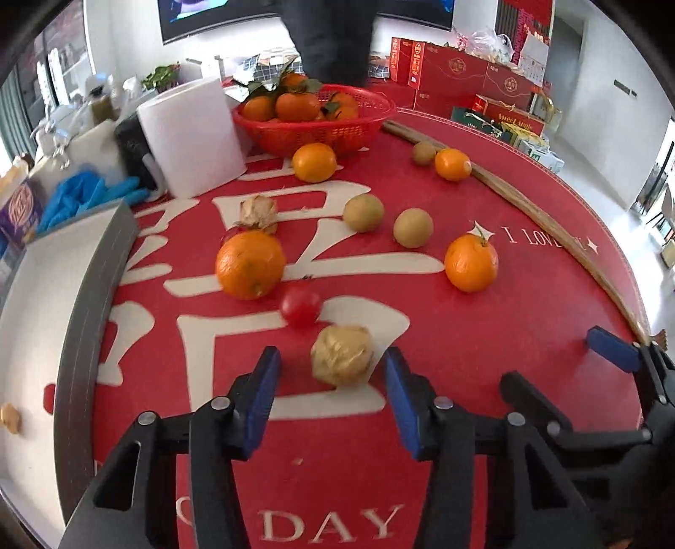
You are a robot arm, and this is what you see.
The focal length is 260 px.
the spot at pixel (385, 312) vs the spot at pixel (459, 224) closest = The spot at pixel (385, 312)
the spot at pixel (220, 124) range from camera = 0.17 meters
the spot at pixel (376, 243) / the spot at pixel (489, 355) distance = 0.10 meters
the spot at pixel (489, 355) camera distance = 0.12 meters
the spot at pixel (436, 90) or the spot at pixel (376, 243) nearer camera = The spot at pixel (376, 243)
